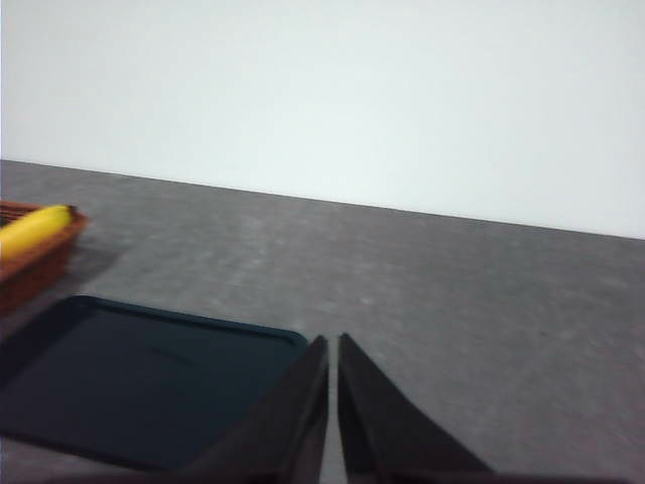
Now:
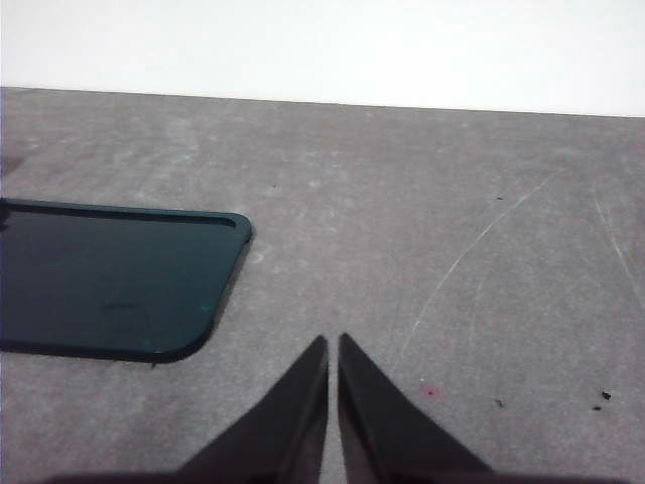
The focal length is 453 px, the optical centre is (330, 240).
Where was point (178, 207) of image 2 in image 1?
[247, 317]
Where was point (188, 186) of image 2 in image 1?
[256, 294]
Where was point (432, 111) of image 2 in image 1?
[484, 223]
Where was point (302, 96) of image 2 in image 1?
[362, 200]
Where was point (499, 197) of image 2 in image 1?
[542, 331]
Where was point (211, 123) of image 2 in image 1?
[279, 225]
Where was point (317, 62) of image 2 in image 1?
[378, 173]
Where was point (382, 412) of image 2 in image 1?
on the gripper
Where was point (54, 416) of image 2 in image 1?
out of view
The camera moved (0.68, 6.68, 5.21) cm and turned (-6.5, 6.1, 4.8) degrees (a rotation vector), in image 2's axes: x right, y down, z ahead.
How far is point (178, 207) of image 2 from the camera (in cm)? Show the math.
In image 1: (247, 317)
Lens distortion: small
With the camera's turn undone = (247, 317) rotated by (6.5, -6.1, -4.8) degrees = (202, 275)
Disparity in y = 275 − 207 = 68 px
Pixels from centre = 275 − 240 = 35 px
Depth = (focal length × move down − pixels from centre × move ahead) ÷ disparity = (453 × 6.68 − 35 × 5.21) ÷ 68 = (3026.04 − 182.35) ÷ 68 = 2843.69 ÷ 68 = 41.8 cm
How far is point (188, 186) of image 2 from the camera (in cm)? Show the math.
In image 1: (256, 294)
Lens distortion: small
With the camera's turn undone = (256, 294) rotated by (6.5, -6.1, -4.8) degrees = (209, 251)
Disparity in y = 251 − 186 = 65 px
Pixels from centre = 251 − 240 = 11 px
Depth = (focal length × move down − pixels from centre × move ahead) ÷ disparity = (453 × 6.68 − 11 × 5.21) ÷ 65 = (3026.04 − 57.31) ÷ 65 = 2968.73 ÷ 65 = 45.7 cm
